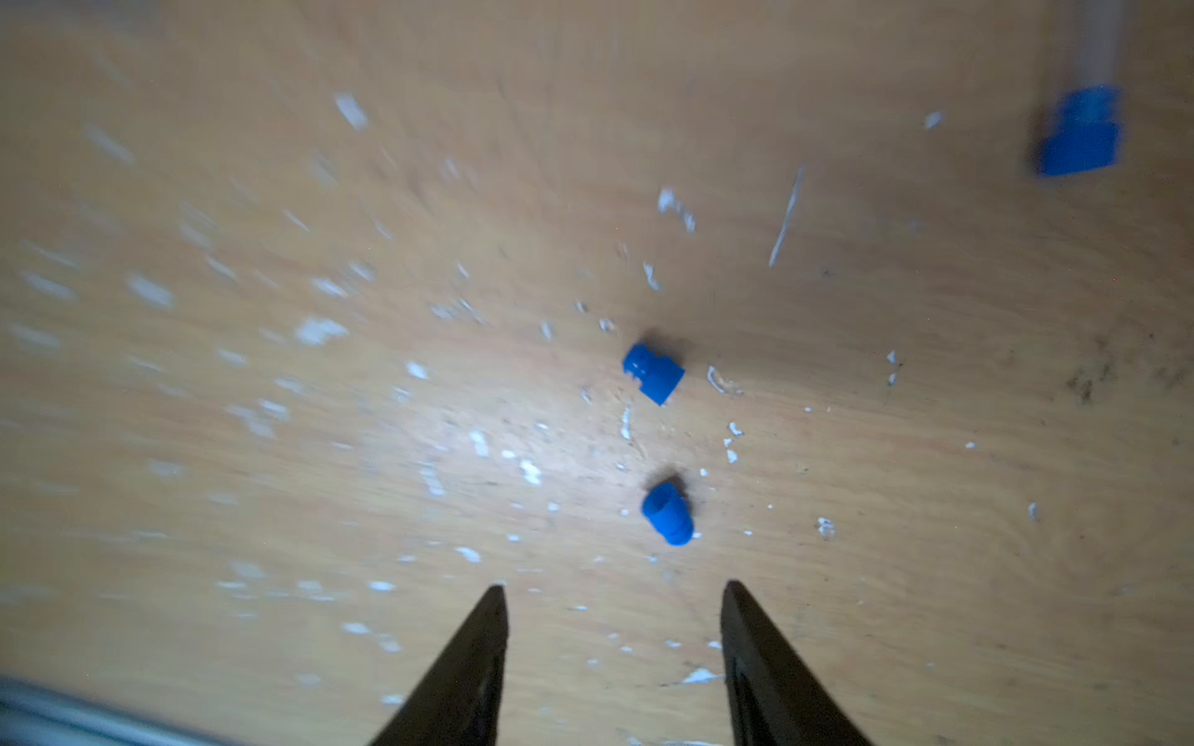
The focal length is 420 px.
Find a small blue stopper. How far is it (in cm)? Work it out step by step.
Pixel: (657, 371)
Opposite edges: (627, 355), (674, 388)
Size in pixels = sqrt((674 - 627)**2 + (388 - 355)**2) = 57 px
Physical size ~ 2.0 cm
Depth = focal length * physical size / size in pixels = 420 * 2.0 / 57 = 14.7 cm
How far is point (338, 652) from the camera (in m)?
0.21
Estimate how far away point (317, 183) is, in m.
0.15
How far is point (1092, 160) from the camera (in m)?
0.12
